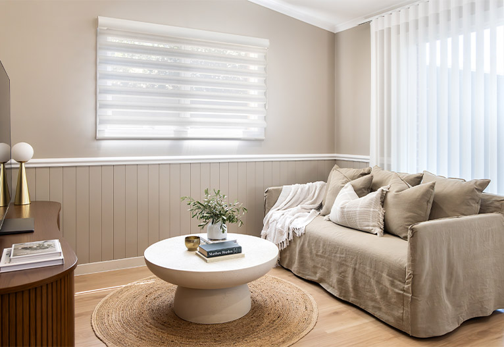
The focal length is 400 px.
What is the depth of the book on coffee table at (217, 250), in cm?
241.8
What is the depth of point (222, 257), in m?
2.396
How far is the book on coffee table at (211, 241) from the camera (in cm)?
259.0
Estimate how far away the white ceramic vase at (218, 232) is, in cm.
260.9
